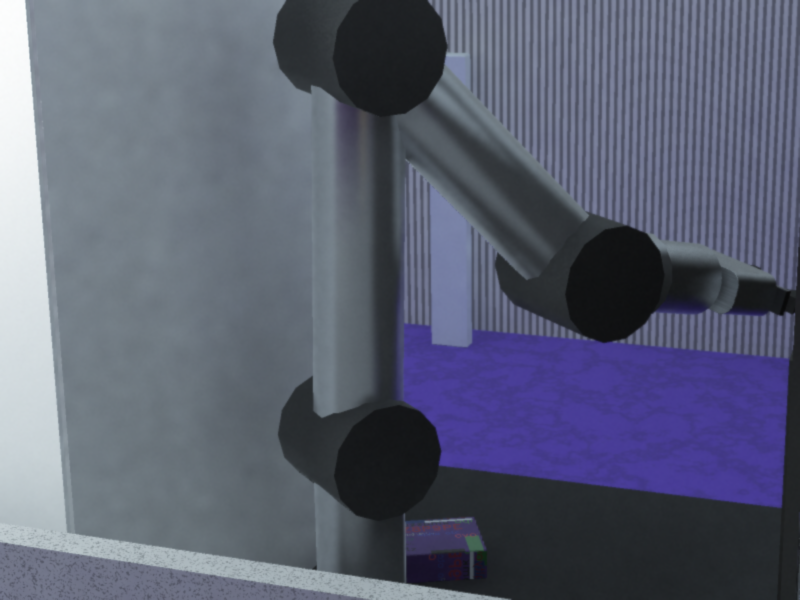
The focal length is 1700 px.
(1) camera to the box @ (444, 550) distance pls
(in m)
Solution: approx. 1.48 m
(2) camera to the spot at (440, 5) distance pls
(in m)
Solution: approx. 4.75 m
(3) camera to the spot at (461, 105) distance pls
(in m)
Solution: approx. 1.23 m
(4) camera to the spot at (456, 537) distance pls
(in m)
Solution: approx. 1.51 m
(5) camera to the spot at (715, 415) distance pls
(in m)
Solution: approx. 4.26 m
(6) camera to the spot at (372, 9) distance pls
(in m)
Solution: approx. 1.17 m
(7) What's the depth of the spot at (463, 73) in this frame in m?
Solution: approx. 4.59 m
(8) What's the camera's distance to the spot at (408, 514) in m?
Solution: approx. 1.63 m
